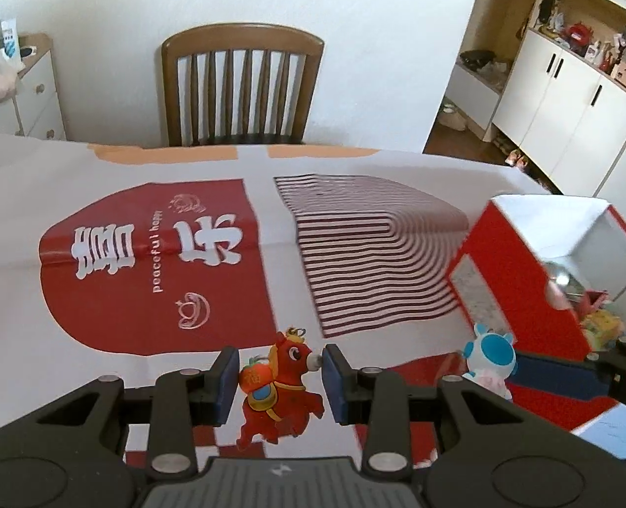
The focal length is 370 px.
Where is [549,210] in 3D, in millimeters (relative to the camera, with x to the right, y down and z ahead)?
(267, -51, 352)

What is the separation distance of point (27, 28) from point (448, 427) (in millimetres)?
1160

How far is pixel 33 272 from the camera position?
0.895 feet

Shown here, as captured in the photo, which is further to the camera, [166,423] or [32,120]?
[32,120]

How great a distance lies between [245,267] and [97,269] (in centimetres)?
13.7

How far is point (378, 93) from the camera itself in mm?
1156

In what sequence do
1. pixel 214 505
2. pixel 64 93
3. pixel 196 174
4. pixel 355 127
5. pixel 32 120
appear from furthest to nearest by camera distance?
1. pixel 355 127
2. pixel 64 93
3. pixel 32 120
4. pixel 196 174
5. pixel 214 505

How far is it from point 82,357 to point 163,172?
24.1 cm

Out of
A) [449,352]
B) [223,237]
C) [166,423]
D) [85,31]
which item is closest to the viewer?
[166,423]

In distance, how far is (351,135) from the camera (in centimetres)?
126.5

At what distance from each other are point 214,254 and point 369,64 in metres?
0.990

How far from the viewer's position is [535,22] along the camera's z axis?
177.2 cm

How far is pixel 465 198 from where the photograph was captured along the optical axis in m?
0.481

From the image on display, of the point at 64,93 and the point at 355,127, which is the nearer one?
the point at 64,93

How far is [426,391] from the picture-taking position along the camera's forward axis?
95 mm

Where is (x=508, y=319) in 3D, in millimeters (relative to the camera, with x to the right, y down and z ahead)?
(172, 56, 288)

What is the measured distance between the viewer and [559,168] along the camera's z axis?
1878mm

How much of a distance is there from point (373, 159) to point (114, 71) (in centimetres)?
80.7

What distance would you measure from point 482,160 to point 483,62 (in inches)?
35.77

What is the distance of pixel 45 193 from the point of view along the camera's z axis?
0.342 meters

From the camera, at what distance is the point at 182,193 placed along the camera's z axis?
1.250ft

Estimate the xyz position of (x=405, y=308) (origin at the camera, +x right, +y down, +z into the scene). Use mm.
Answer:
(86, 49, 331)

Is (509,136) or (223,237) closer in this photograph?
(223,237)
